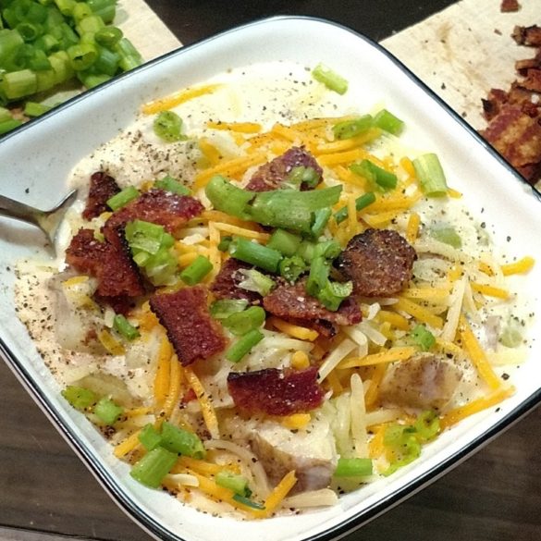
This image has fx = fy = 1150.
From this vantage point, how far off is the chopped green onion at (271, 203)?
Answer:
about 353 millimetres
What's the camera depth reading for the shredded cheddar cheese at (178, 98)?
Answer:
about 408 millimetres
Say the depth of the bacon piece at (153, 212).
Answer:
about 362 millimetres
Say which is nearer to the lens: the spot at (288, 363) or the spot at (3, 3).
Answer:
the spot at (288, 363)
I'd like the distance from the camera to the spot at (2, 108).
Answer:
about 450 millimetres
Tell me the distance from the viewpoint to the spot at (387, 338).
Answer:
about 347 millimetres
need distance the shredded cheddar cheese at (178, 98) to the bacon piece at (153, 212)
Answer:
about 62 millimetres
